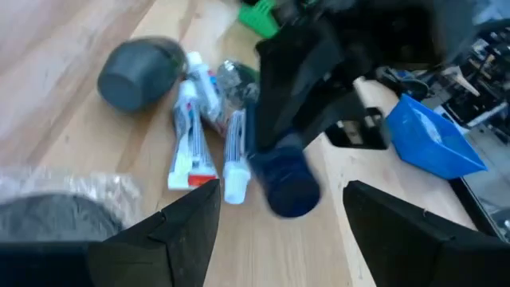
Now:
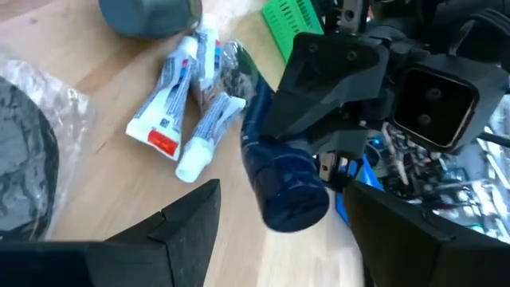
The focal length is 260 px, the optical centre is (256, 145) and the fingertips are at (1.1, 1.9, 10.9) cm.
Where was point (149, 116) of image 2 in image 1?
[181, 165]
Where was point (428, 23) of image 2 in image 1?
out of view
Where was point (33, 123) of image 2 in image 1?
[99, 215]
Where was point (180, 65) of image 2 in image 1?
[186, 110]
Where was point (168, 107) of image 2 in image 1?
[192, 149]
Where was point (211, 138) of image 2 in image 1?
[241, 156]
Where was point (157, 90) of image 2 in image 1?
[178, 140]
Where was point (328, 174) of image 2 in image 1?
[359, 137]
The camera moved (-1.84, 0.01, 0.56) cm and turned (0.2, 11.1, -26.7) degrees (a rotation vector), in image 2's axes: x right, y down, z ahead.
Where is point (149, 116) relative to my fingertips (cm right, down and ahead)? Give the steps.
Match in image 1: (181, 165)
Lens distortion: small
Corrected for the turn = (181, 165) rotated by (-0.2, -11.1, 26.7) degrees = (123, 117)
Disparity in x = 123 - 149 = -26 px
Pixels from centre = 123 - 256 = -133 px
Depth = (focal length × move right - pixels from centre × move ahead) / disparity = (260 × (-1.84) - (-133) × 0.56) / (-26) = (-478.4 - (-74.48)) / (-26) = -403.92 / (-26) = 15.5 cm
Right of the camera = (x - centre x) × depth / focal length = (149 - 256) × 15.5 / 260 = -6.4 cm
Down from the camera = (y - centre y) × depth / focal length = (116 - 145) × 15.5 / 260 = -1.7 cm
From the fingertips = (right, down, depth) - fingertips = (-6.4, -1.7, 15.5) - (1.1, 1.9, 10.9) = (-7.5, -3.6, 4.6) cm
Between the fingers? no
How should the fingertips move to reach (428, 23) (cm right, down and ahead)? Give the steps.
Match in image 1: out of view, so can't triangulate
Estimated depth ≈ 17.8 cm
Right of the camera ≈ 12.0 cm
Down from the camera ≈ -8.5 cm
From the fingertips = (right, down, depth) - fingertips = (12.0, -8.5, 17.8) - (1.1, 1.9, 10.9) = (10.9, -10.4, 6.9) cm
Between the fingers? no
